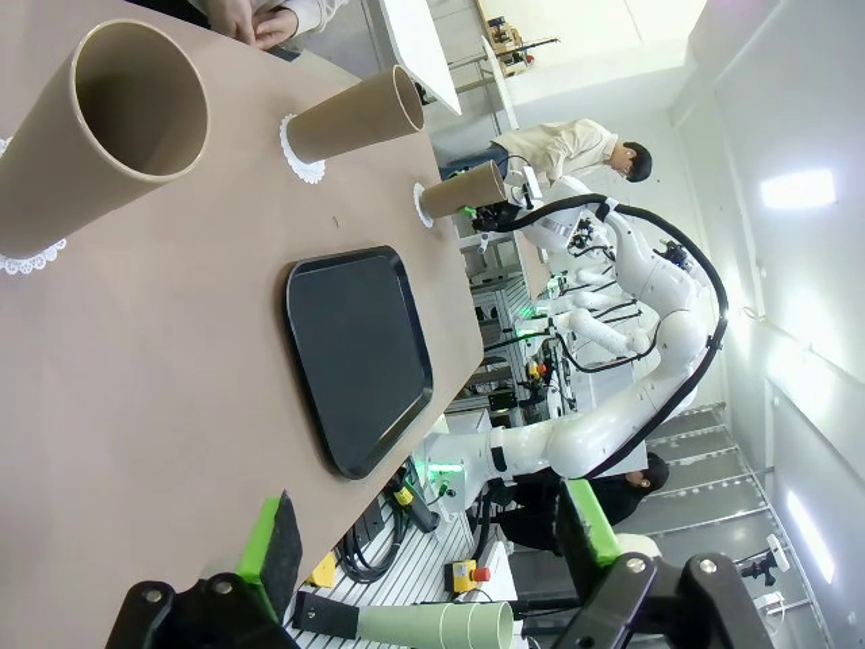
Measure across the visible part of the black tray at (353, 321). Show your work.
True size ≈ 26.3 cm
Opposite edges: (334, 255), (387, 450)
Size in the image = √((387 − 334)² + (450 − 255)²) = 202 px
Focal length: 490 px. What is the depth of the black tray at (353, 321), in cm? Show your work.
Depth = focal length × true size ÷ size in the image = 490 × 26.3 ÷ 202 = 63.8 cm
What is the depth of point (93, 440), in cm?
27.1
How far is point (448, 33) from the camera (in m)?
3.86
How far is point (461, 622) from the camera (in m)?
0.65
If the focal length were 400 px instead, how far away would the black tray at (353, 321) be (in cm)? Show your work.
Depth = focal length × true size ÷ size in the image = 400 × 26.3 ÷ 202 = 52.1 cm
